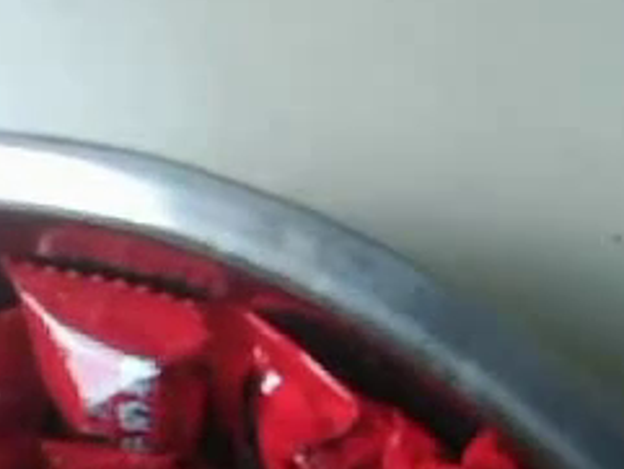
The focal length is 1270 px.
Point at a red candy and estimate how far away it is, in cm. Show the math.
Pixel: (120, 348)
Edge pixels: (86, 435), (117, 283)
Size in pixels = sqrt((117 - 86)^2 + (435 - 283)^2) = 155 px
Physical size: about 1.9 cm
Distance from the camera = focal length * physical size / size in pixels = 1270 * 1.9 / 155 = 15.6 cm
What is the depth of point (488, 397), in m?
0.117
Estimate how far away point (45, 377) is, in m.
0.155
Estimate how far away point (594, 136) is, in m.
0.149
